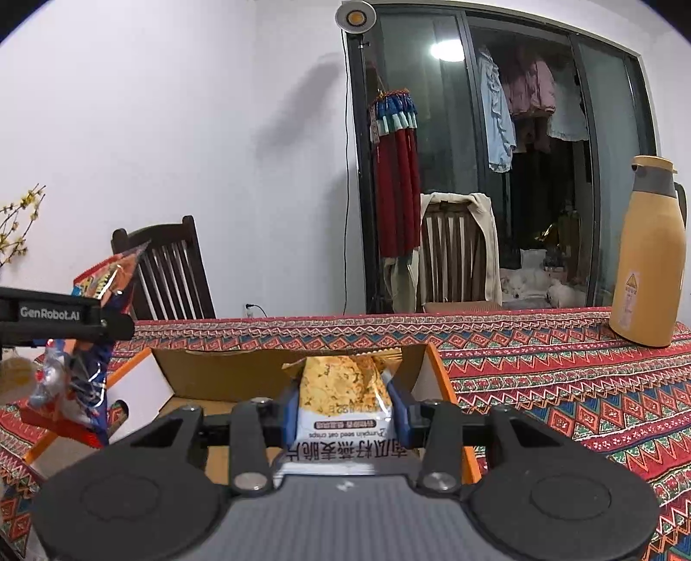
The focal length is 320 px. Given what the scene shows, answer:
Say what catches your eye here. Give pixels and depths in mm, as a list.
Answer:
- oat crisp packet (346, 389): 124 mm
- open cardboard box (242, 376): 336 mm
- patterned bench (562, 380): 327 mm

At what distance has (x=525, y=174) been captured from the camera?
2855 mm

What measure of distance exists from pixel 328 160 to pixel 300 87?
50.8 centimetres

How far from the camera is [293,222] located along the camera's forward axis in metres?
1.80

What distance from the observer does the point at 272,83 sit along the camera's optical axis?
1.52 meters

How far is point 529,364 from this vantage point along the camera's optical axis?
37.6cm

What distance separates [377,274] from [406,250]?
282 millimetres

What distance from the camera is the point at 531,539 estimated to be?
0.04 metres

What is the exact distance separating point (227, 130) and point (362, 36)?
0.82m

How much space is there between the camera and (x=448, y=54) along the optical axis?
1.48 metres

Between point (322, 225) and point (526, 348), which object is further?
point (322, 225)

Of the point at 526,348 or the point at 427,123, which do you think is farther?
the point at 427,123

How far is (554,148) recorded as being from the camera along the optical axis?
2712 mm

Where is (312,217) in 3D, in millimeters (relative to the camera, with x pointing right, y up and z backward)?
(-199, 542, -1794)

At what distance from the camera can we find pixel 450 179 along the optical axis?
1.78 meters

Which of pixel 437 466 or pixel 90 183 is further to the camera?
pixel 90 183

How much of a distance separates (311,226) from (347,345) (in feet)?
4.76

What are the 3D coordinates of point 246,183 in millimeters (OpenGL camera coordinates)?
(-548, 699, -1594)
